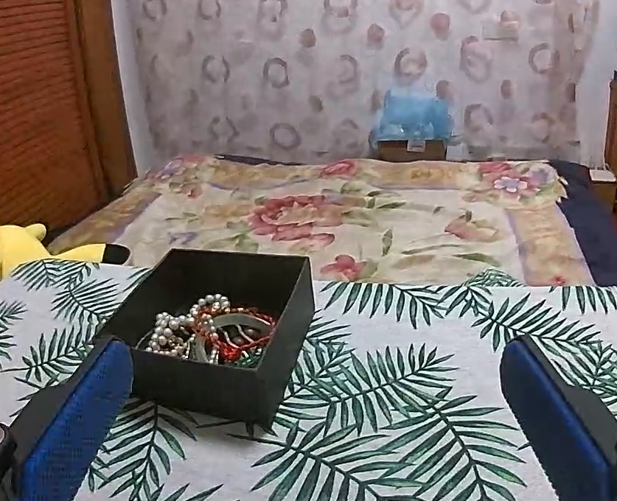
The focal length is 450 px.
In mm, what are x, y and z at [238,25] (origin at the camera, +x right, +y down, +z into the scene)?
(-345, -1085, 1992)

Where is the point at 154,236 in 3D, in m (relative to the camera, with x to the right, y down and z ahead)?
(-0.404, -0.032, 1.145)

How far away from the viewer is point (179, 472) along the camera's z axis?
0.850 ft

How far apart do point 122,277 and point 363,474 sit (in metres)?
0.339

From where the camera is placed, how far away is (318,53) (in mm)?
1994

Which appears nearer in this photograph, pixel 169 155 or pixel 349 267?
pixel 349 267

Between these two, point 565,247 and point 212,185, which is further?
point 212,185

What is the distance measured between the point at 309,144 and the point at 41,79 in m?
1.383

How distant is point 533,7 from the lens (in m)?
1.640

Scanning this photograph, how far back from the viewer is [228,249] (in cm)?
110.2

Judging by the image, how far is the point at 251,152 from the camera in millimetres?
2310

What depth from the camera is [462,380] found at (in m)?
0.305

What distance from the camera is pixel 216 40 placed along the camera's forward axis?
2050 millimetres

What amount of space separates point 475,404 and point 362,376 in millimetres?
85

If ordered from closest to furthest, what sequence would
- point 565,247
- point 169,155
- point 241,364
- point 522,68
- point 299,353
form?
point 241,364 → point 299,353 → point 565,247 → point 522,68 → point 169,155

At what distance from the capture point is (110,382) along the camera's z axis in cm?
10.2

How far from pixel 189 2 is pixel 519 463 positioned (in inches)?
91.61
